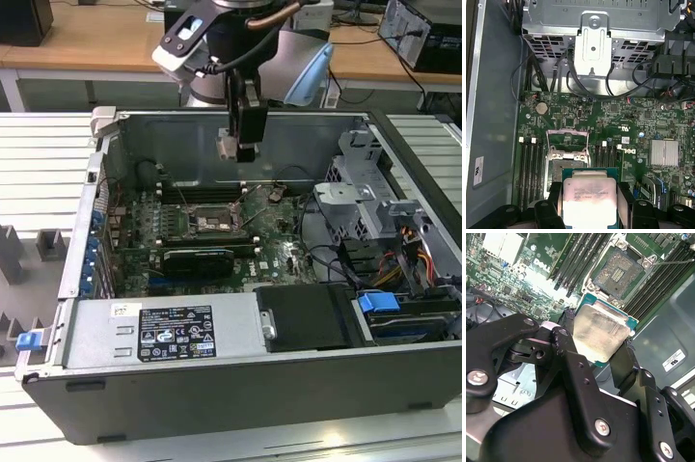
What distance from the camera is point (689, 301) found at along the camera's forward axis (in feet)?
0.854

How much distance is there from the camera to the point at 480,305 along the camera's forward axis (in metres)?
0.314

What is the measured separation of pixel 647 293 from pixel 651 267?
0.129 feet

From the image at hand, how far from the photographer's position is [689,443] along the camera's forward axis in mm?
90

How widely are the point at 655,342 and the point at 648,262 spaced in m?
0.115

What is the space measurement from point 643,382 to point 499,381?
0.258 m

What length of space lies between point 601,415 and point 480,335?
2.24 inches

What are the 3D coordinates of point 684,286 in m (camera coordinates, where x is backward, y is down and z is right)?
(-0.283, -0.093, 0.158)

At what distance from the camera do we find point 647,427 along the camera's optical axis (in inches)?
2.94

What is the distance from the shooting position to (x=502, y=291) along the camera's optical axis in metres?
0.300

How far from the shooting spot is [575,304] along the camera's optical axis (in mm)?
310

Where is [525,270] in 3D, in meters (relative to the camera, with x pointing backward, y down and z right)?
(-0.281, -0.115, -0.082)

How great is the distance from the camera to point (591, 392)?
74 mm

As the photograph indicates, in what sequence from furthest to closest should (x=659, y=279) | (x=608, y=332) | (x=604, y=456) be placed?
1. (x=659, y=279)
2. (x=608, y=332)
3. (x=604, y=456)

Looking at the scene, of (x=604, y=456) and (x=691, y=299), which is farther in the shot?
(x=691, y=299)

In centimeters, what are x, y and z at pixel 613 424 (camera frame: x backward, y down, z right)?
(-6.5, 2.6, 1.1)

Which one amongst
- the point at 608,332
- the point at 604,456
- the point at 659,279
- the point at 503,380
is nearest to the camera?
the point at 604,456

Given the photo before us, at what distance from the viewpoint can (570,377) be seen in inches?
3.04

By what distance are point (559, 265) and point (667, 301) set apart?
0.177 meters

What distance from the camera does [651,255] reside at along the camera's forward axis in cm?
26.3

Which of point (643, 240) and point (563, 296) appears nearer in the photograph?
point (643, 240)

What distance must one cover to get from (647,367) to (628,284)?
127 millimetres
